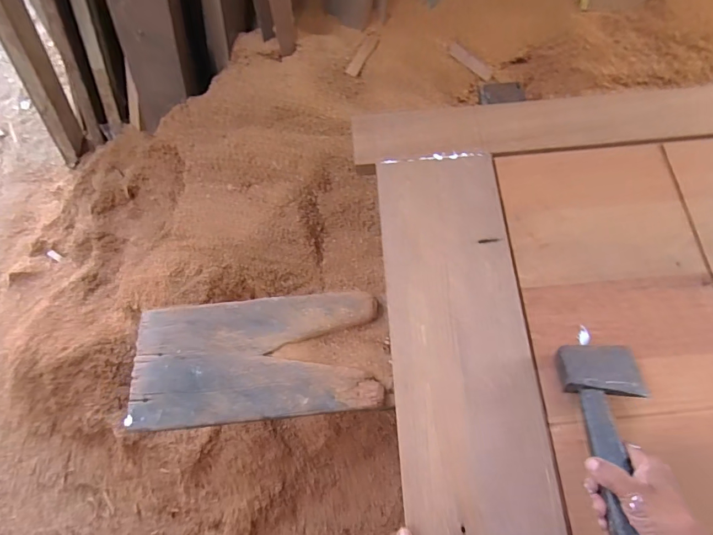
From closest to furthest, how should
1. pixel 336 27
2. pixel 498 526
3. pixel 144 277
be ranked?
1. pixel 498 526
2. pixel 336 27
3. pixel 144 277

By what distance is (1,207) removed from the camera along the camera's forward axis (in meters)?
1.684

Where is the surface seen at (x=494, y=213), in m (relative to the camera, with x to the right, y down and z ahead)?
(0.230, -0.088, 0.652)

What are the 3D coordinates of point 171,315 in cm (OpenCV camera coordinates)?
(-29.3, 7.7, 68.7)

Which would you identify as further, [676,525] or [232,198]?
[232,198]

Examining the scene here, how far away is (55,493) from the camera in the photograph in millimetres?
1297

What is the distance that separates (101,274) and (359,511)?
3.560 ft

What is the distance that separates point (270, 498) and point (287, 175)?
0.854m

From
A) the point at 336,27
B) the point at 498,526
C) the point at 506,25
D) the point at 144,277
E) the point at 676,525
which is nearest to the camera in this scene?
the point at 676,525

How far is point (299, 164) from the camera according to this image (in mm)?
917

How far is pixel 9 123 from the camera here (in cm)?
183.4

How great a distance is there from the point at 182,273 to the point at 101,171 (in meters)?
0.689

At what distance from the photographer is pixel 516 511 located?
503mm

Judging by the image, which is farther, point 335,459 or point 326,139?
point 335,459

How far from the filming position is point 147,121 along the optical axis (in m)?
1.202

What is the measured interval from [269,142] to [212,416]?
585 millimetres

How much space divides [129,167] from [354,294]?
1044 mm

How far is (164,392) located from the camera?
0.645 meters

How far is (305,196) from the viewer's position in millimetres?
905

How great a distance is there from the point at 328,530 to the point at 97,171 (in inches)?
52.40

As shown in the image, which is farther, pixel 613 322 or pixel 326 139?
pixel 326 139

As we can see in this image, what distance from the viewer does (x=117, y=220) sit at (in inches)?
55.74

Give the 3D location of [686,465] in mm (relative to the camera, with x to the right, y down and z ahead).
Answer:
(447, 267, 511)
